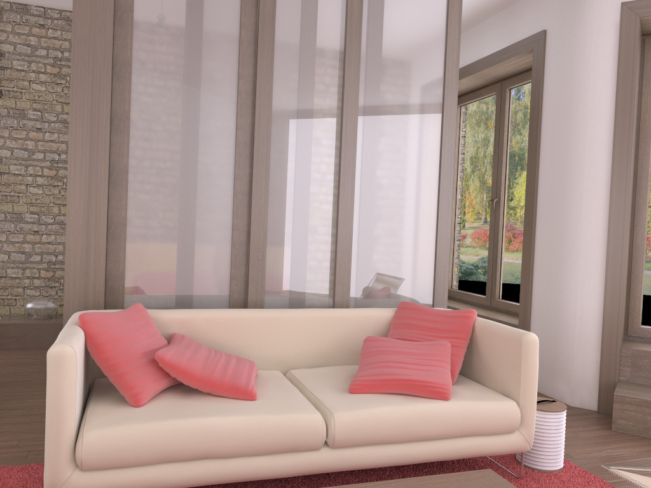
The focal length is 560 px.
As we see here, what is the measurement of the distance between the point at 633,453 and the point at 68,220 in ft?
11.2

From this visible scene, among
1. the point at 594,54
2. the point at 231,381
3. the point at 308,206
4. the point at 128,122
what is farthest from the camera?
the point at 594,54

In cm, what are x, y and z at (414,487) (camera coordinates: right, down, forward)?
(29, 80, 185)

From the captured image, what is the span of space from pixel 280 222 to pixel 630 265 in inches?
107

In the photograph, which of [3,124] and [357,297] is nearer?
[357,297]

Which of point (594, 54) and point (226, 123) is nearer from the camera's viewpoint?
point (226, 123)

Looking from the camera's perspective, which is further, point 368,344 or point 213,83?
point 213,83

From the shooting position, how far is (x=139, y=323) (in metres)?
2.73

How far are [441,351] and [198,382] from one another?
125 cm

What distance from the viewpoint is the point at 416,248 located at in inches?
145

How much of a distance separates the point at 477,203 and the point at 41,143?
14.5 ft

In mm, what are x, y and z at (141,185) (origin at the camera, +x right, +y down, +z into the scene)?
(-1049, -335, 3213)

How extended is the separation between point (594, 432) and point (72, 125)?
142 inches

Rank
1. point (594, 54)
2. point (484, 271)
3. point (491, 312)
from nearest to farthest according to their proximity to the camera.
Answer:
point (594, 54) → point (491, 312) → point (484, 271)

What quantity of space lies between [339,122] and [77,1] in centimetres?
159

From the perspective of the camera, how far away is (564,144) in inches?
168

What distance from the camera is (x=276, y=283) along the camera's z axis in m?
3.45

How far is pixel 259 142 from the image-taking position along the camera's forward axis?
3.36 metres

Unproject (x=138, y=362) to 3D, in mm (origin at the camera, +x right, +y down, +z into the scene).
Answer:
(-829, 525, 2496)

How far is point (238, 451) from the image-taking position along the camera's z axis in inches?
89.8

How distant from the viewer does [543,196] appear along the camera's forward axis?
4470mm

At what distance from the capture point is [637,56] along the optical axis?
3.90m

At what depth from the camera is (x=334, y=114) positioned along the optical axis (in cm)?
352
